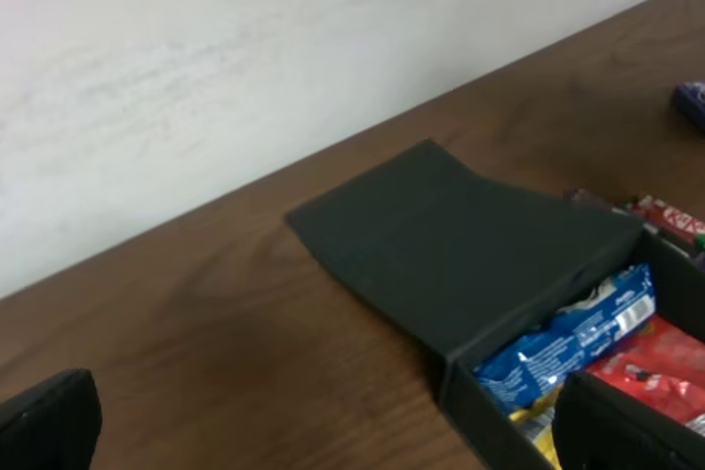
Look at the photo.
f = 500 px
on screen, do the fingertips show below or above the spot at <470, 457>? above
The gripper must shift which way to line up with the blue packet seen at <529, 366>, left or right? right
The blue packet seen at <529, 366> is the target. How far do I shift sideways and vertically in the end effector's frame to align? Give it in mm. right 148 mm, then down 176 mm
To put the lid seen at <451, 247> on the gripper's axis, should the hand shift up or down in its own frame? down
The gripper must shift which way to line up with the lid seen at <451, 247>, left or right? right
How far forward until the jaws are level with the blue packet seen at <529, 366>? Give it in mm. around 198 mm
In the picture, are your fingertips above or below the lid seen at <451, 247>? below
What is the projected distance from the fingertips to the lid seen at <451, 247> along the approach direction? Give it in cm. around 31.5 cm
